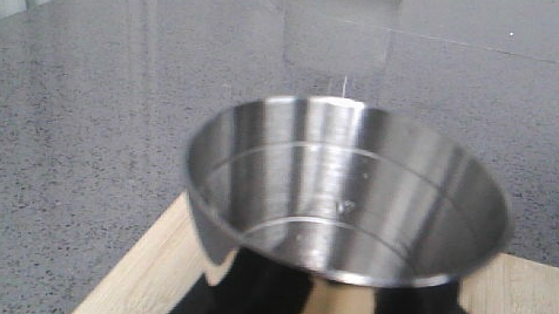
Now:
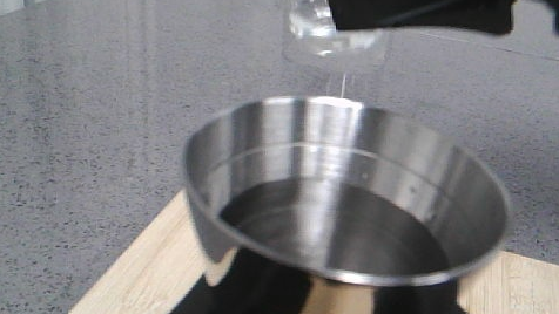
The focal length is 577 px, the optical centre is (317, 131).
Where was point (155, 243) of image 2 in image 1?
[157, 245]
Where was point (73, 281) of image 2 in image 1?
[75, 283]
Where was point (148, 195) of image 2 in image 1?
[150, 197]
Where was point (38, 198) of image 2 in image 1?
[40, 200]
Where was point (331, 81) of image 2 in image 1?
[332, 83]
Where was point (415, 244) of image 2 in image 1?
moved
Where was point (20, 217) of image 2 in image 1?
[22, 219]
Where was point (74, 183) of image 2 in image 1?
[76, 185]
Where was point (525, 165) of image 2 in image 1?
[526, 168]
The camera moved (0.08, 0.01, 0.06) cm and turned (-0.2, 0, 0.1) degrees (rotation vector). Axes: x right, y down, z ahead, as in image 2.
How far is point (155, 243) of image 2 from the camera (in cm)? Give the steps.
In image 1: (157, 245)
Lens distortion: small
Corrected for the turn = (157, 245) rotated by (0.2, 0, -0.1) degrees = (157, 243)
Shift in x = 157 - 155 = 2 px, too small to triangulate
Depth by eye ≈ 31.1 cm
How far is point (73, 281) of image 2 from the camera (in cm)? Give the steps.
In image 1: (75, 283)
Lens distortion: small
Corrected for the turn = (75, 283) rotated by (0.2, 0, -0.1) degrees = (75, 281)
Shift in x = 75 - 73 = 2 px, too small to triangulate
Depth by eye ≈ 30.3 cm
